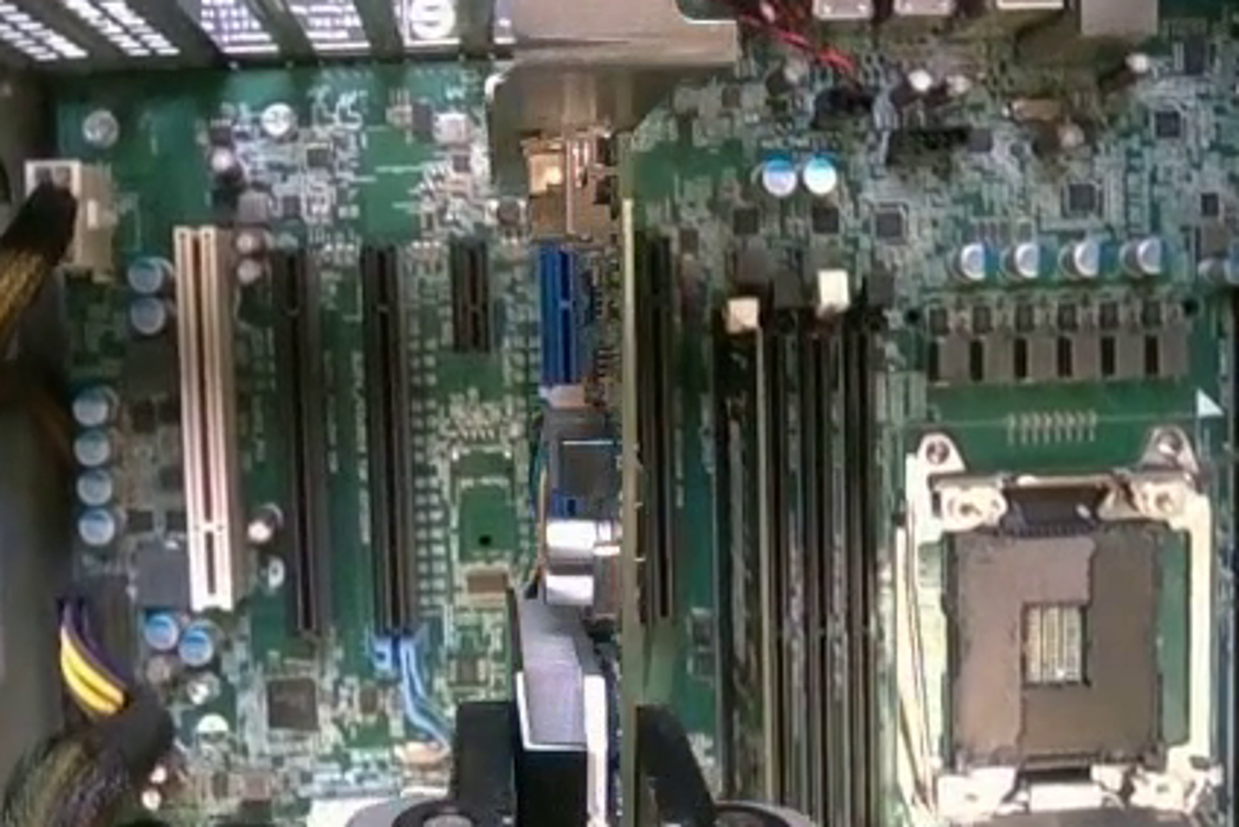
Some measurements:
Estimate how far from the lens the gpu is. Roughly is fine.
6 in
width check, the empty CPU socket vs 1 in: is it wider
yes
How far from the gpu at [559, 664] is the empty CPU socket at [1056, 650]? Roughly is fine.
7 in
How far does the camera sit from the empty CPU socket? Roughly is fine.
11 in
